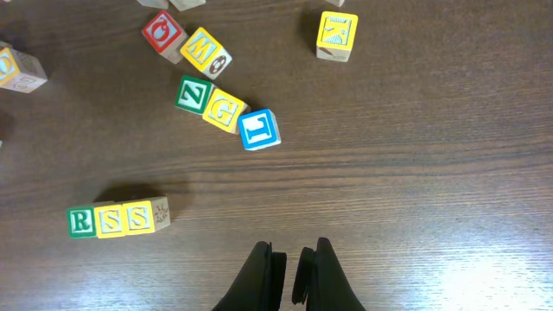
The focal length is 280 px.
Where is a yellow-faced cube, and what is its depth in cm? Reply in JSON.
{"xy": [339, 22], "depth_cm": 23.7}
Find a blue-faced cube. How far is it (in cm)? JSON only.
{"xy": [257, 125], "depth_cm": 24.8}
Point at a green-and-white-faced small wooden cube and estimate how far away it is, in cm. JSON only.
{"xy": [196, 89], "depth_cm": 25.6}
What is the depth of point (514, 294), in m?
0.25
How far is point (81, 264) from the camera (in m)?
0.31
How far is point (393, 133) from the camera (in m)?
0.26
